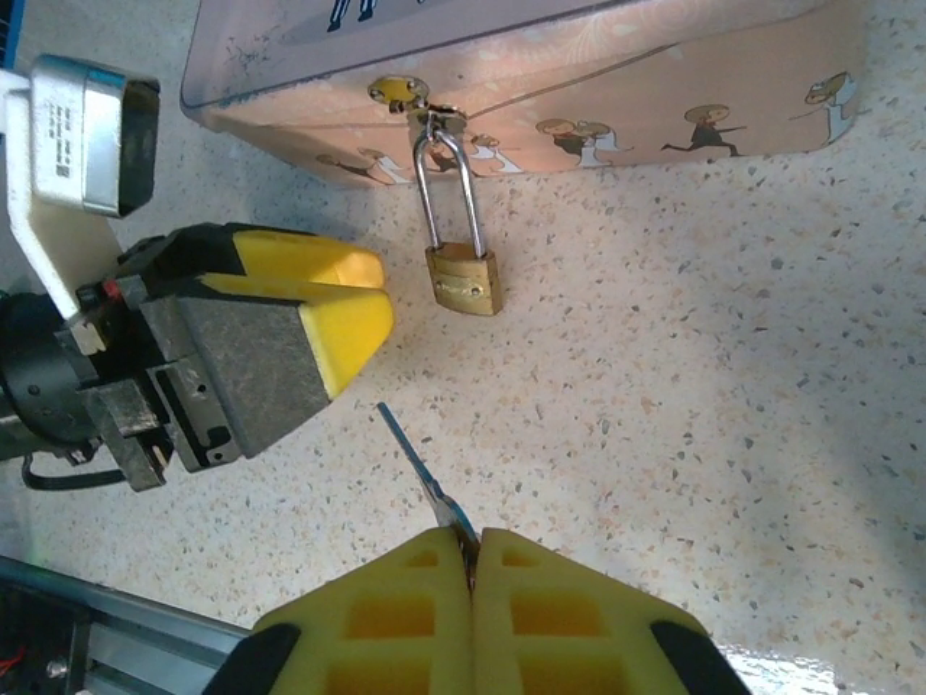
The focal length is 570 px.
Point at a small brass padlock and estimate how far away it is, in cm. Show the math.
Pixel: (465, 268)
Endpoints: (430, 119), (473, 312)
Size in the image = sqrt((473 - 430)^2 + (312 - 119)^2) = 198 px
Real size ≈ 7.4 cm
Distance = focal length * real size / size in the image = 570 * 7.4 / 198 = 21.3 cm
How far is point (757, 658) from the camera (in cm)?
16.6
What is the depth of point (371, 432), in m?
0.263
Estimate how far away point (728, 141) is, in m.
0.180
